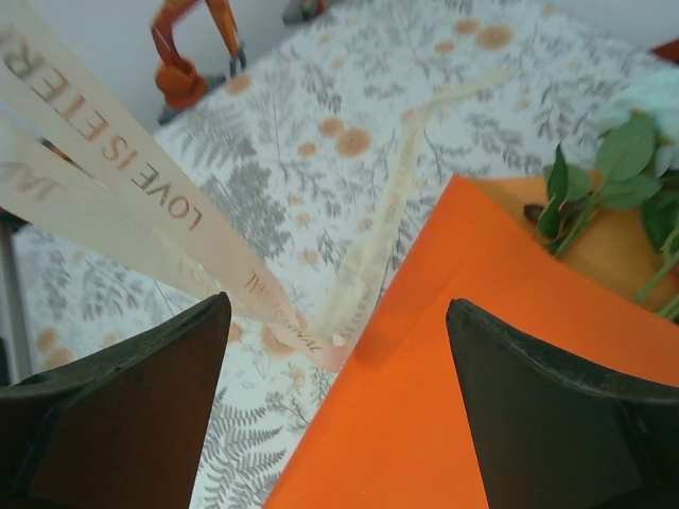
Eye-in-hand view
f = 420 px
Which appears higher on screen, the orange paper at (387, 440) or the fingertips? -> the fingertips
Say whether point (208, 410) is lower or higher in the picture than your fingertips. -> lower
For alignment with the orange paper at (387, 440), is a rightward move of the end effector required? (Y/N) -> Y
